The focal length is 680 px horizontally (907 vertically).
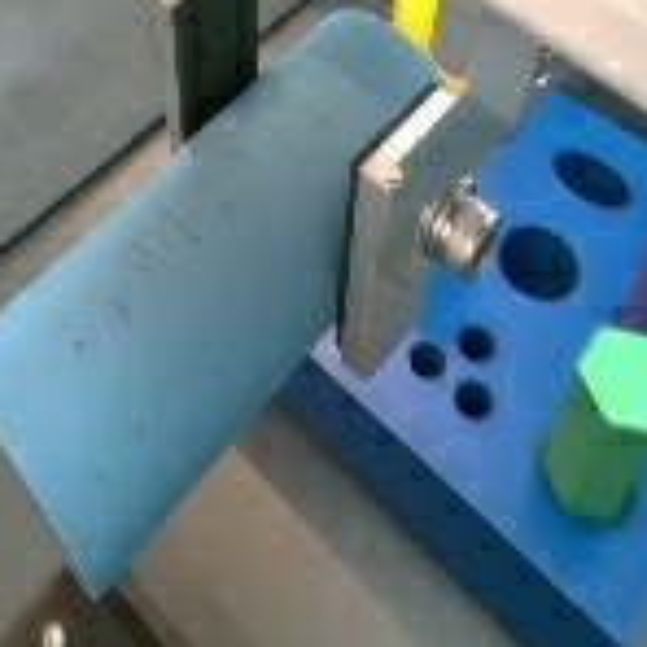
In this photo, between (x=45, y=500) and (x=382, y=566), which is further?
(x=382, y=566)

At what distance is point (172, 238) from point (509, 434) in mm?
242

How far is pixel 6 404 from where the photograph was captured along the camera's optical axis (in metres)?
0.10

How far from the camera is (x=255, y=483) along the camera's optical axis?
35.7cm

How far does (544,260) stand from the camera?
402 mm

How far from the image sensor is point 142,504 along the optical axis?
0.10 metres

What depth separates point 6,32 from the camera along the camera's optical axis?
1.430 ft

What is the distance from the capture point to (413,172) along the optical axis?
11.8 centimetres

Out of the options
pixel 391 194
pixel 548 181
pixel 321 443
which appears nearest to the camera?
pixel 391 194

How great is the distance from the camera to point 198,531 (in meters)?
0.34

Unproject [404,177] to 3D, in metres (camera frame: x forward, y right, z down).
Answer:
(0.116, 0.013, -0.018)

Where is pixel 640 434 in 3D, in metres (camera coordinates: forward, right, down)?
(0.267, 0.119, 0.032)

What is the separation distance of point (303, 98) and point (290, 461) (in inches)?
9.80

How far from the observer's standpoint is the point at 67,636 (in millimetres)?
302

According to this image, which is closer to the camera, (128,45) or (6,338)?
(6,338)

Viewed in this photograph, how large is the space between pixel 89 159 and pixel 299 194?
1.242 feet

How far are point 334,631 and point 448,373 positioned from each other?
0.354ft

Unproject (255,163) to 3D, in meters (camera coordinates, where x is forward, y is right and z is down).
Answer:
(0.123, -0.012, -0.021)

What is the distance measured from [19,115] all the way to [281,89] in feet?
1.20

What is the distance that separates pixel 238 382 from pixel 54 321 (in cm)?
3.1

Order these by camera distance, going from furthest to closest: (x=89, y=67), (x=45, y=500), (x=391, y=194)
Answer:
1. (x=89, y=67)
2. (x=391, y=194)
3. (x=45, y=500)

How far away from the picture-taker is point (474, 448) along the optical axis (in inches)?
12.51

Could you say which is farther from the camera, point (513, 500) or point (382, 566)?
point (382, 566)
